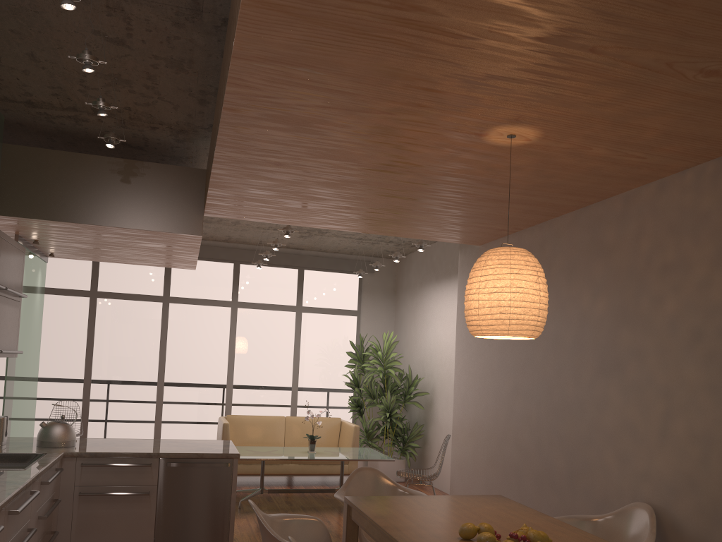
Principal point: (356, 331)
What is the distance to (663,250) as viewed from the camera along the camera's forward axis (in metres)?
3.69

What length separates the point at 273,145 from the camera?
11.5 ft

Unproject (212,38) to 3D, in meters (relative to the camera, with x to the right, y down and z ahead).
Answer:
(-0.82, -1.66, 3.53)

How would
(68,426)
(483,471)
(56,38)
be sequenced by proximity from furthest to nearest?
(483,471)
(68,426)
(56,38)

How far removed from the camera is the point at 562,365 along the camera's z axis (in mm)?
4581

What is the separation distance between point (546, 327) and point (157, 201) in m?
3.32

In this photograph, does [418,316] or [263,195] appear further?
[418,316]

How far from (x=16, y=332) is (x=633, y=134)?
3.92 metres

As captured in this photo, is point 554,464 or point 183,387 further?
point 183,387

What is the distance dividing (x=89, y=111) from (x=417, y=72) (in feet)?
10.4

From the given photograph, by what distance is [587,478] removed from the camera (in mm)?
4222

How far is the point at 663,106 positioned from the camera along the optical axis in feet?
9.01

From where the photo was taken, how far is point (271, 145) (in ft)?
11.4

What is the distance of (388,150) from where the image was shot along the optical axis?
3481 mm

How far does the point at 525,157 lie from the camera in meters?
3.48

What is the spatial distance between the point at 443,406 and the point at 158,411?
4234mm

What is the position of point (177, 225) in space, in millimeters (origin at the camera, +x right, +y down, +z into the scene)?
(-1504, -890, 5228)

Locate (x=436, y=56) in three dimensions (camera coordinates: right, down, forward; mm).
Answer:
(312, -1063, 2410)

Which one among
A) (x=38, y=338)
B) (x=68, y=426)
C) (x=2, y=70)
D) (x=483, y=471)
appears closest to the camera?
(x=2, y=70)

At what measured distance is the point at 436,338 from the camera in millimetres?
8679

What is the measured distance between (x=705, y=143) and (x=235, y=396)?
7.69 metres

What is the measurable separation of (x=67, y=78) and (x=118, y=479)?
274 cm
